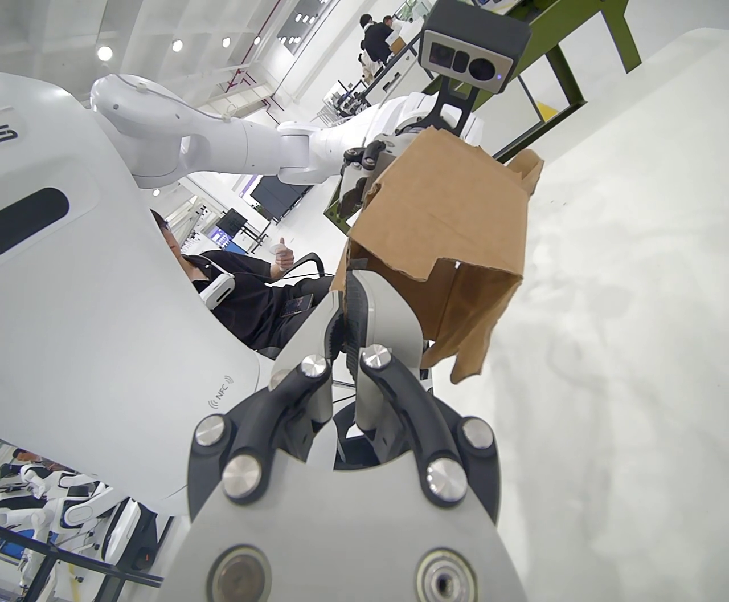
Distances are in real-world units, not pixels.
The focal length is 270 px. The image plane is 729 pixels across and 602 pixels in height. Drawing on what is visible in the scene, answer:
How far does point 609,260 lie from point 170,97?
0.582m

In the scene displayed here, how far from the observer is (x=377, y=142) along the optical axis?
22.4 cm

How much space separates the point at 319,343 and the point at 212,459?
0.044 m

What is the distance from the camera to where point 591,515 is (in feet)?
0.628

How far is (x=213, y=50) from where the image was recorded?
197.03 inches

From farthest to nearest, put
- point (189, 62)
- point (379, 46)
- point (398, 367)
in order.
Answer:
point (189, 62) > point (379, 46) > point (398, 367)

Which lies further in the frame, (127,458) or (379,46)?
(379,46)

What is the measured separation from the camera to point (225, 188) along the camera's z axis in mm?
4386

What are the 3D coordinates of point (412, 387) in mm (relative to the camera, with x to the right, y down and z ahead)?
(17, 27, 75)

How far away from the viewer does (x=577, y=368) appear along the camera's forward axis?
260 mm

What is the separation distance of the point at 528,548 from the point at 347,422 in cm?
66.4

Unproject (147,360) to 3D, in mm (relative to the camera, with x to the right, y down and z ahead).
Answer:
(-192, 66, 255)

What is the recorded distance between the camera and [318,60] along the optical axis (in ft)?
18.125

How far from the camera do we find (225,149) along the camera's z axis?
16.37 inches

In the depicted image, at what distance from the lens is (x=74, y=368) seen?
208 millimetres

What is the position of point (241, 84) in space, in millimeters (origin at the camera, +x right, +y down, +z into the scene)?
(-2419, -4527, 5842)

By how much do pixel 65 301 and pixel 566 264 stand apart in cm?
51.1

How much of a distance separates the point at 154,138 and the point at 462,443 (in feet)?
1.535

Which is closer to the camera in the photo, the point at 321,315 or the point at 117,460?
the point at 321,315

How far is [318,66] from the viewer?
558.0 centimetres

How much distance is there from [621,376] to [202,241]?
5119 mm

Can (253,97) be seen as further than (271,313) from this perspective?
Yes

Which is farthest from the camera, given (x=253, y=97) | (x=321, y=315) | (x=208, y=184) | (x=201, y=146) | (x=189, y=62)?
(x=253, y=97)
